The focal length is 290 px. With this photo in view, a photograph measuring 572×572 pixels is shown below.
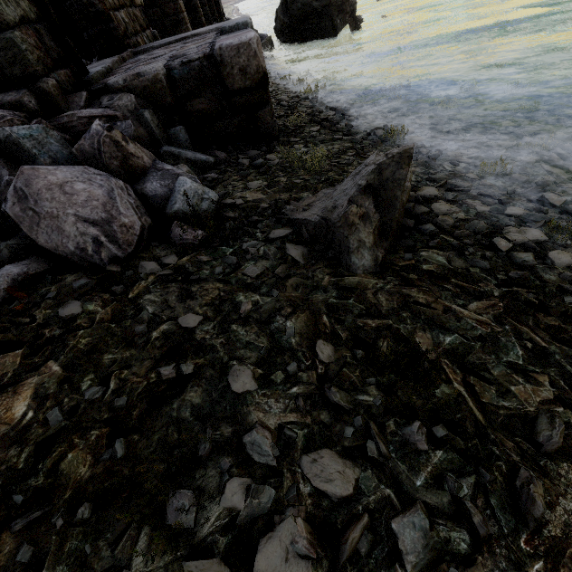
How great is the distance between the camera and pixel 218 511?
0.97 meters

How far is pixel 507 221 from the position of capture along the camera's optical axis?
2.41 meters

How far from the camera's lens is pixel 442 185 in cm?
293

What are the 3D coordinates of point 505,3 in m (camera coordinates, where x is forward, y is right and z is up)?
(15.34, 11.53, 14.86)

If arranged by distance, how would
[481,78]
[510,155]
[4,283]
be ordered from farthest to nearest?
[481,78], [510,155], [4,283]

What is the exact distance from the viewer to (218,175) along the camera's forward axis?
3.26m

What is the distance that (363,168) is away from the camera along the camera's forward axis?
2361 mm

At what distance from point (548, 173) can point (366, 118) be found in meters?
3.08

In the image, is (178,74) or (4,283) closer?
(4,283)

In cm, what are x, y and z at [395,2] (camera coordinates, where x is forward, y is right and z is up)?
(2552, 962, 2486)

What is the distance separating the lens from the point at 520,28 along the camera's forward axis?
11036 mm

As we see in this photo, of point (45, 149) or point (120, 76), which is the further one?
point (120, 76)

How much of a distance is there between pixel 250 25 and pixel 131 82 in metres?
2.20

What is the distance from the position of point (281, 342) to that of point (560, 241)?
84.6 inches

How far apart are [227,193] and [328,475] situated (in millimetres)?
2565

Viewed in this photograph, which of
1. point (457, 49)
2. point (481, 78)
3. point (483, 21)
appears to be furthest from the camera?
point (483, 21)

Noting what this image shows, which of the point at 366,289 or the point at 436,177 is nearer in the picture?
the point at 366,289

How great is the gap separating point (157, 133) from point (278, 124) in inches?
91.7

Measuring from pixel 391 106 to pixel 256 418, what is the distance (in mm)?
6542

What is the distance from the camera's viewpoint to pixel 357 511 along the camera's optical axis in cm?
97

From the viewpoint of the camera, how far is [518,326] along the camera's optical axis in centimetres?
157

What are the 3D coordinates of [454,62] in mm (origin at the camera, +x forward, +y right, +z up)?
(9160, 5300, 7010)

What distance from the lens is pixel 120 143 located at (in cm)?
253
